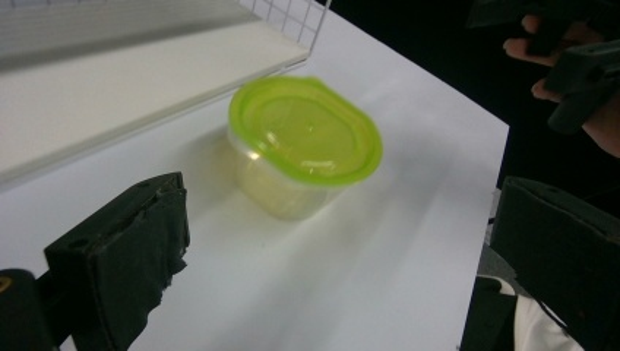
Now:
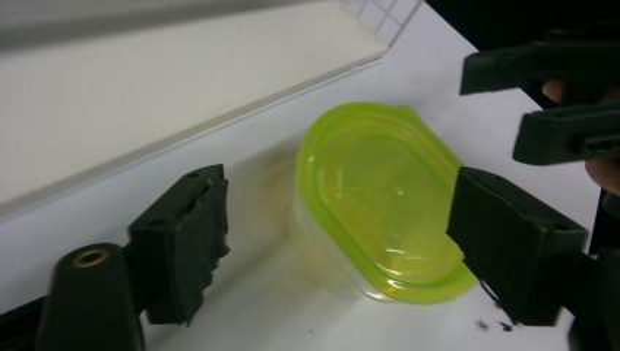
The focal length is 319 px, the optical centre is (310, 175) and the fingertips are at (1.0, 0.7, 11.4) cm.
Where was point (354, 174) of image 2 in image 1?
[274, 124]
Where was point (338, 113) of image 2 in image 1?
[252, 86]
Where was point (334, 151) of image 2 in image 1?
[255, 112]
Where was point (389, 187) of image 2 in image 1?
[302, 127]
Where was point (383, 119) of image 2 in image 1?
[293, 85]
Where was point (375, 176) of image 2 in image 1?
[289, 120]
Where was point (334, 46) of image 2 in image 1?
[263, 53]
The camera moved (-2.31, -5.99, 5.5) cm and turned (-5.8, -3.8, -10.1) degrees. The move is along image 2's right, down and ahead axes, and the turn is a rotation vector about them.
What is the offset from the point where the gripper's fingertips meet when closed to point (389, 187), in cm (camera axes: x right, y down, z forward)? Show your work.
In image 1: (302, 127)
Lens distortion: small
Corrected for the turn = (302, 127) rotated by (5.8, 3.8, 10.1) degrees = (335, 95)
Disparity in y = 95 - 187 = -92 px
Pixels from centre = 95 - 175 = -80 px
Depth = (focal length * move down - pixels from centre * move ahead) / disparity = (319 * (-5.99) - (-80) * 5.5) / (-92) = (-1910.81 - (-440)) / (-92) = -1470.81 / (-92) = 16.0 cm
Right of the camera = (x - centre x) * depth / focal length = (389 - 310) * 16.0 / 319 = 4.0 cm
Down from the camera = (y - centre y) * depth / focal length = (187 - 175) * 16.0 / 319 = 0.6 cm
From the fingertips = (right, down, depth) - fingertips = (4.0, 0.6, 16.0) - (1.0, 0.7, 11.4) = (3.0, -0.1, 4.6) cm
Between the fingers? no
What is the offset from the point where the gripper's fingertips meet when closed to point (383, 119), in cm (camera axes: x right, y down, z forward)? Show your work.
In image 1: (293, 85)
Lens distortion: small
Corrected for the turn = (293, 85) rotated by (5.8, 3.8, 10.1) degrees = (333, 49)
Disparity in y = 49 - 119 = -70 px
Pixels from centre = 49 - 175 = -126 px
Depth = (focal length * move down - pixels from centre * move ahead) / disparity = (319 * (-5.99) - (-126) * 5.5) / (-70) = (-1910.81 - (-693)) / (-70) = -1217.81 / (-70) = 17.4 cm
Right of the camera = (x - centre x) * depth / focal length = (383 - 310) * 17.4 / 319 = 4.0 cm
Down from the camera = (y - centre y) * depth / focal length = (119 - 175) * 17.4 / 319 = -3.1 cm
From the fingertips = (right, down, depth) - fingertips = (4.0, -3.1, 17.4) - (1.0, 0.7, 11.4) = (3.0, -3.8, 6.0) cm
Between the fingers? no
